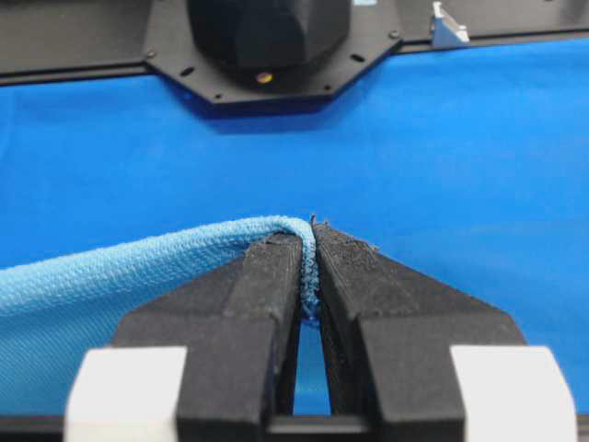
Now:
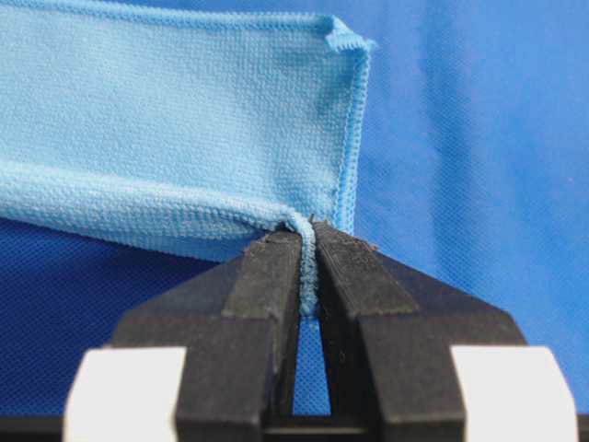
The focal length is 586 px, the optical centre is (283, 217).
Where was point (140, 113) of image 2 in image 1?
out of view
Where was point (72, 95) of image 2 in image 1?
out of view
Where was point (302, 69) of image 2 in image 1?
out of view
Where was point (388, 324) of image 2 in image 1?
on the gripper
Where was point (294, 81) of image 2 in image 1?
out of view
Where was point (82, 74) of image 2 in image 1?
out of view
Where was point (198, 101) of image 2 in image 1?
out of view
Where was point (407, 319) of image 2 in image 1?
on the gripper
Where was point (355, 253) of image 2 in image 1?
on the gripper
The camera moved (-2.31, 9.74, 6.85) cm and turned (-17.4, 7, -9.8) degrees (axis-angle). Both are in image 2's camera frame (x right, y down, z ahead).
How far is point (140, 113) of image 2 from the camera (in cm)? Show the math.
Match in image 1: out of view, so can't triangulate
Estimated depth: about 18.7 cm
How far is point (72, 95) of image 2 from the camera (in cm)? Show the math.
Match in image 1: out of view, so can't triangulate
Estimated depth: about 18.8 cm
